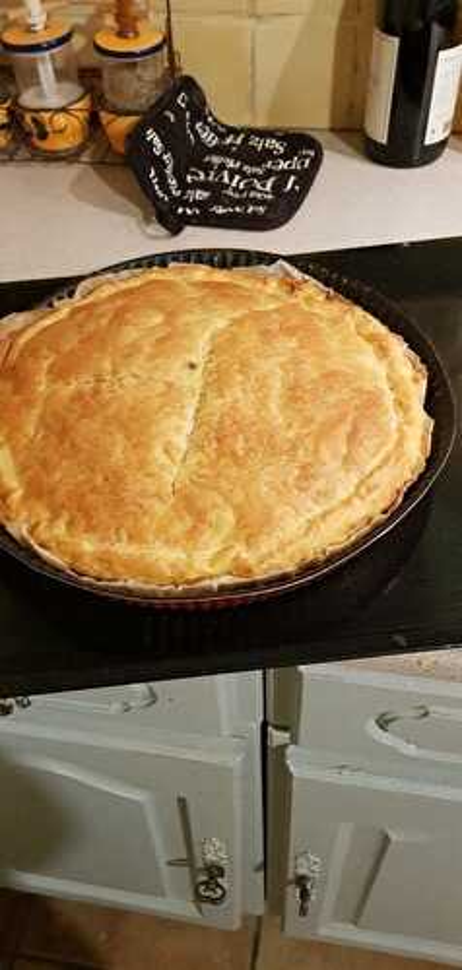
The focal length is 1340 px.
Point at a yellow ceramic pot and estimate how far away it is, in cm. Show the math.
Position in the image: (57, 127)
Edge pixels: (24, 130), (88, 121)
Size in pixels = sqrt((88 - 24)**2 + (130 - 121)**2) = 65 px
Actual size ~ 5.8 cm
Distance = focal length * actual size / size in pixels = 1340 * 5.8 / 65 = 119.6 cm
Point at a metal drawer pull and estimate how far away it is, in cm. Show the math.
Position in the image: (212, 873)
Edge pixels: (210, 905), (214, 839)
Size in pixels = sqrt((214 - 210)**2 + (905 - 839)**2) = 66 px
Actual size ~ 5.7 cm
Distance = focal length * actual size / size in pixels = 1340 * 5.7 / 66 = 115.7 cm
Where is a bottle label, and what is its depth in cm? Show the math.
Position in the image: (381, 86)
Edge pixels: (375, 140), (385, 33)
Size in pixels = sqrt((385 - 375)**2 + (140 - 33)**2) = 107 px
Actual size ~ 9.1 cm
Distance = focal length * actual size / size in pixels = 1340 * 9.1 / 107 = 114.0 cm
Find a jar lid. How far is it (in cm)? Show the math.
Position in the image: (129, 43)
Edge pixels: (94, 45), (164, 41)
Size in pixels = sqrt((164 - 94)**2 + (45 - 41)**2) = 70 px
Actual size ~ 5.9 cm
Distance = focal length * actual size / size in pixels = 1340 * 5.9 / 70 = 112.9 cm
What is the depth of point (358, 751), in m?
0.98
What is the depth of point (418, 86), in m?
1.12
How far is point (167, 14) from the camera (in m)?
1.17
